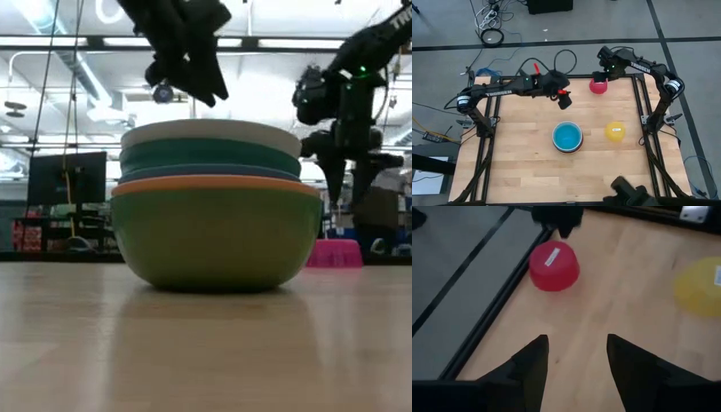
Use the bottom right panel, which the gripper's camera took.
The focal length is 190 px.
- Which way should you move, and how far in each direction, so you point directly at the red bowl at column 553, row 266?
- 2.9 cm to the left, then 1.0 cm up
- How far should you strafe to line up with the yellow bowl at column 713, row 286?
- 25.6 cm to the right
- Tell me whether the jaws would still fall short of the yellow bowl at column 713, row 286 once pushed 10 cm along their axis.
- yep
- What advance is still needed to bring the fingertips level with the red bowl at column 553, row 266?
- 30.1 cm
